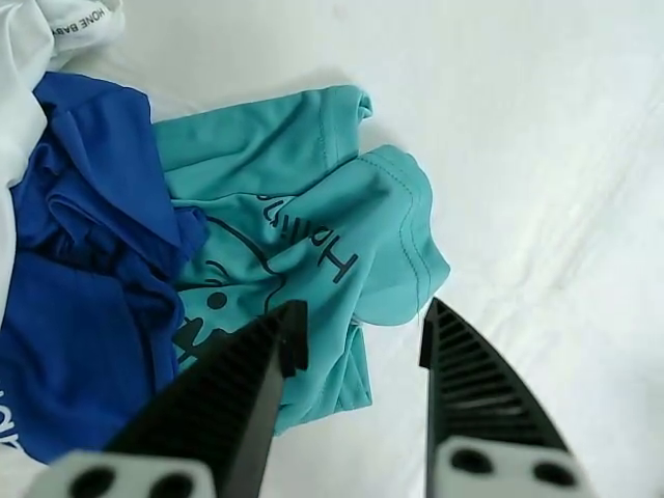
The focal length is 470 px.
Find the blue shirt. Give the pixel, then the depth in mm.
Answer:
(84,312), 229 mm

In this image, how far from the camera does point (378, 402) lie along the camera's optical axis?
266mm

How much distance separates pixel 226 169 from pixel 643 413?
266 millimetres

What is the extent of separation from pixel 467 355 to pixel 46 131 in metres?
0.21

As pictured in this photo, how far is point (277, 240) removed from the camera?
0.25m

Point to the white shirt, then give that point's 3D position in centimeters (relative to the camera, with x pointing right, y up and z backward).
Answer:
(21, 57), at (-13.2, 8.1, -19.7)

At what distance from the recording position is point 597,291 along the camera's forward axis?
0.26 m

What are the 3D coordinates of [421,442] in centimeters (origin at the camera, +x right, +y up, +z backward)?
(5.0, -10.9, -26.5)

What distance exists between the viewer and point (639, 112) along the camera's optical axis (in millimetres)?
253

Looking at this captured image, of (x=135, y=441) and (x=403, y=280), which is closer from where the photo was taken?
(x=135, y=441)

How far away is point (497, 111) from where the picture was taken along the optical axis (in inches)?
10.11

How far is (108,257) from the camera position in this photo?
24.4cm

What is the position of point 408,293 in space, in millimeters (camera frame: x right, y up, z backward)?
(37, -22, -234)

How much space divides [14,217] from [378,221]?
16.1 cm

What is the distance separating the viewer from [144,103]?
246 mm

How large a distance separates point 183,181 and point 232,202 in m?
0.03

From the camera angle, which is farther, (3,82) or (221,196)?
(221,196)

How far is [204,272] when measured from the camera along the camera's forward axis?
26.0cm

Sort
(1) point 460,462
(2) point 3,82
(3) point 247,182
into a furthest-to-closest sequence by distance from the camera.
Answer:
(3) point 247,182 > (2) point 3,82 > (1) point 460,462

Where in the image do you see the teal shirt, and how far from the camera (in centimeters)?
(312, 208), 24.1 centimeters
